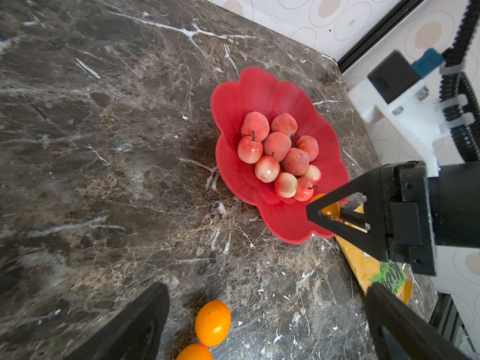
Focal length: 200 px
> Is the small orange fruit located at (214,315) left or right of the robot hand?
left
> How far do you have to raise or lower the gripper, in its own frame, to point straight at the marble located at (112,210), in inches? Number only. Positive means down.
0.8
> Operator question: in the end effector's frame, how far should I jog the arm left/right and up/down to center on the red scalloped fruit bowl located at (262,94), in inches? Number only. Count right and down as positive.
-0.3, -2.2
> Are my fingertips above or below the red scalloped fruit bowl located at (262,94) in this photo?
Below
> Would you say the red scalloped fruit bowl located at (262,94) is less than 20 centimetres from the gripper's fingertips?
No
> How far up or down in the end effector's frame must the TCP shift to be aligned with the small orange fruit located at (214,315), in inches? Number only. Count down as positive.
3.9
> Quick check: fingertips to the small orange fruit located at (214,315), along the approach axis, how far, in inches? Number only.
1.9
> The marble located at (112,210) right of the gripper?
No
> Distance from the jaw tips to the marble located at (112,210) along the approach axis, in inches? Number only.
3.7
